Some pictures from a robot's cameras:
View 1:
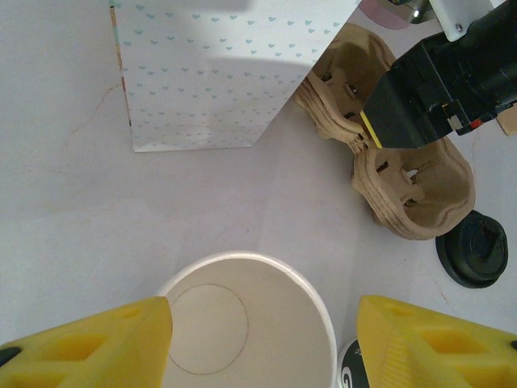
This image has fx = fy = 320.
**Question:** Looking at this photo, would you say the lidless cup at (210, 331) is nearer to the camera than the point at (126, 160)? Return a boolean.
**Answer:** True

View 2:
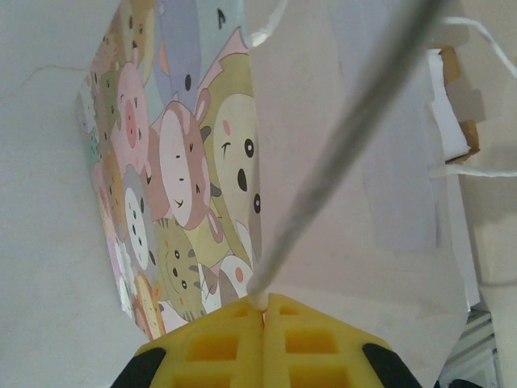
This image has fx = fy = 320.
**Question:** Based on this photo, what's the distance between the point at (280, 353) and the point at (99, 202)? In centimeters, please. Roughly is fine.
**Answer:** 29 centimetres

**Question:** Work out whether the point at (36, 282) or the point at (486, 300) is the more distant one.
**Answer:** The point at (486, 300)

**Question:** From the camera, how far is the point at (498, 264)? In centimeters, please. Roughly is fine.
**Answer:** 63 centimetres

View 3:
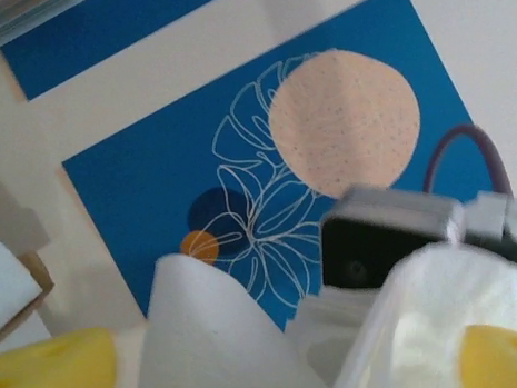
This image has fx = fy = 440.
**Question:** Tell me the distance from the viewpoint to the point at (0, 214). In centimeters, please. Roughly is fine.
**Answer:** 72 centimetres

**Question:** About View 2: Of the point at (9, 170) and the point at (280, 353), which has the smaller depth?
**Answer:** The point at (280, 353)

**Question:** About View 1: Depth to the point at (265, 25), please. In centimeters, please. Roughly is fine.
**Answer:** 15 centimetres

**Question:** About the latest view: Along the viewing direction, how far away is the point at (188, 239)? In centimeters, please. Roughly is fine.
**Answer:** 71 centimetres

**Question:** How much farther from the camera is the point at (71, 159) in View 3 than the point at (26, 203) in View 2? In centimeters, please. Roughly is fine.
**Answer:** 43 centimetres

